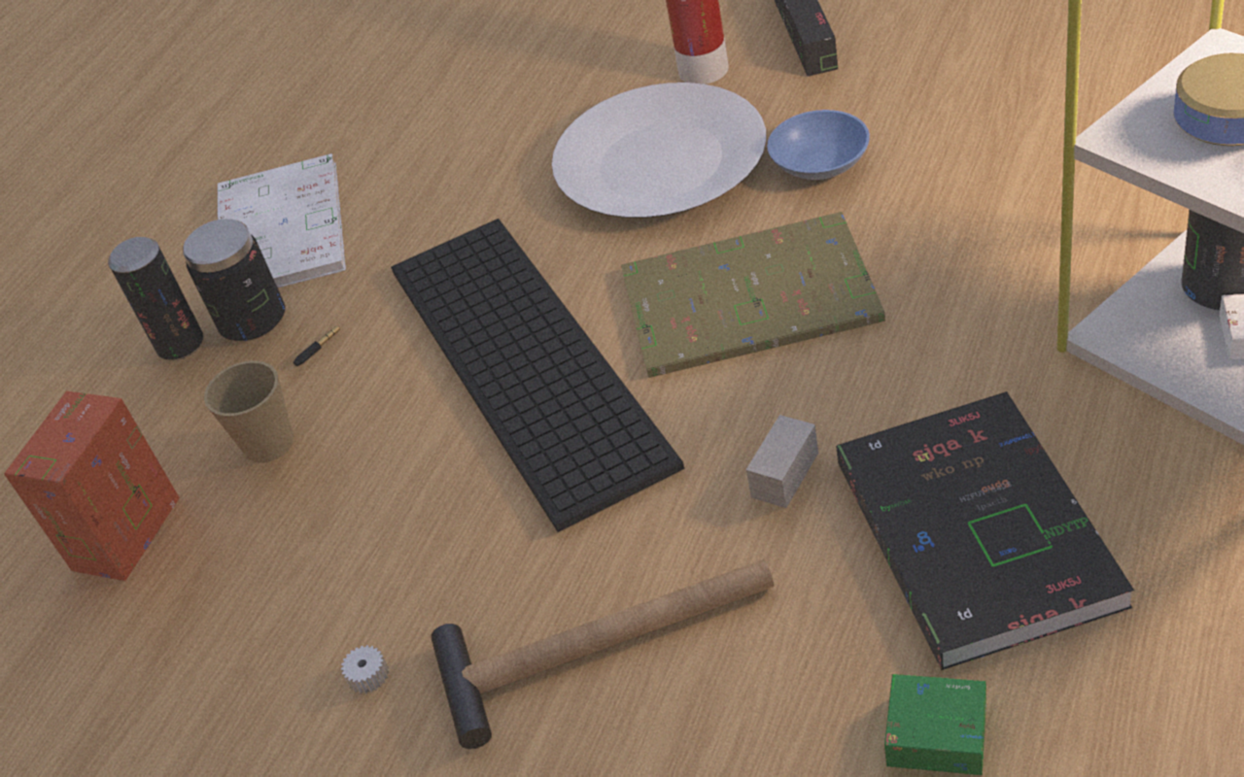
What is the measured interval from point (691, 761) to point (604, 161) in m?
0.777

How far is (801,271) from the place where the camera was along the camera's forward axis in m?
1.549

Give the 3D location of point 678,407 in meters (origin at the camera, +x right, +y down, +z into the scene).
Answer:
(0.054, 0.018, 1.464)

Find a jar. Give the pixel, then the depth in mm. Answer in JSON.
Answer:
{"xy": [233, 280], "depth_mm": 1580}

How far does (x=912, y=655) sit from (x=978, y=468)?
18.4 centimetres

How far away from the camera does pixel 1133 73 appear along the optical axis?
169.6 cm

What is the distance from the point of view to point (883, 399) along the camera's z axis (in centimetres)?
142.5

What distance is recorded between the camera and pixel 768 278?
1.550m

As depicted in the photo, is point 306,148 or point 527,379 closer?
point 527,379

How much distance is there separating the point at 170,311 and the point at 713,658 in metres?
0.703

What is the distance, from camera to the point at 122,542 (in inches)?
55.96

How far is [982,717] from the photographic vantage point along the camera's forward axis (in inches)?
45.05

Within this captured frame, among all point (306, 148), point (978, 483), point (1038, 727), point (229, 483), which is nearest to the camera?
point (1038, 727)

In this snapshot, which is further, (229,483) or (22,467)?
(229,483)

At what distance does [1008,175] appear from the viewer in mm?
1614

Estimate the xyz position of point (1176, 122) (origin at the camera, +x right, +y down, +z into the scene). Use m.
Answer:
(0.450, -0.216, 1.257)

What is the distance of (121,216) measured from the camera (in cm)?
184.5

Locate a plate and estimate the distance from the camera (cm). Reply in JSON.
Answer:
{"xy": [659, 150], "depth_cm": 174.3}

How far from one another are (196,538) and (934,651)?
2.267 ft
